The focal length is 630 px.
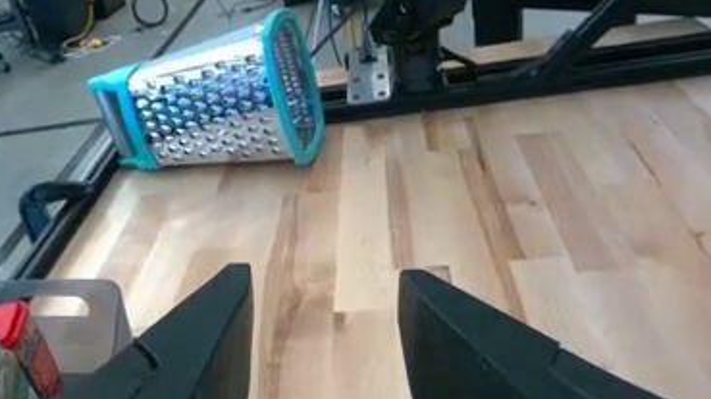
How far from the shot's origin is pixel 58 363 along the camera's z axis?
417mm

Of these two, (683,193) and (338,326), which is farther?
(683,193)

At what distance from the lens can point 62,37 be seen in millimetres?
4236

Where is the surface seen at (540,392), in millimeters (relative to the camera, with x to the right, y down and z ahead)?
(19, 20, 68)

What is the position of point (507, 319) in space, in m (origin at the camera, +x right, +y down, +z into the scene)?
(0.020, 0.016, 0.089)

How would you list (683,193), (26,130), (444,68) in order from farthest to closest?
(26,130), (444,68), (683,193)

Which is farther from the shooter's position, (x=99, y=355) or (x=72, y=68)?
(x=72, y=68)

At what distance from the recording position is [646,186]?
558 mm

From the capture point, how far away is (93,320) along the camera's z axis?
1.315 feet

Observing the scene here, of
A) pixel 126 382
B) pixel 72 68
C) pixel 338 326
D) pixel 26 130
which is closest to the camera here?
pixel 126 382

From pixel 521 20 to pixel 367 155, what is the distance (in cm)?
44.9

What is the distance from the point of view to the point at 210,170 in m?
0.679

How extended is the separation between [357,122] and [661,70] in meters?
0.330

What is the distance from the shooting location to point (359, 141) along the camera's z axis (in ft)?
2.272

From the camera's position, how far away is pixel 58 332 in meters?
0.413

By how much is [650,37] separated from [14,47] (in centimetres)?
477.2

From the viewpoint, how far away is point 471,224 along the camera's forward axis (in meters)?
0.540

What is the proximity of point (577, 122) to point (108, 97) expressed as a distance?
19.32 inches

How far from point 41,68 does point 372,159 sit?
13.581 feet

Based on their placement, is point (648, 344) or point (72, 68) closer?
point (648, 344)

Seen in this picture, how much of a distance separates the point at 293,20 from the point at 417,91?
174 millimetres

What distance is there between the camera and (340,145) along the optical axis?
693 millimetres

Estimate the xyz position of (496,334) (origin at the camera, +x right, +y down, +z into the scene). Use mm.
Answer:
(17, 17, 82)
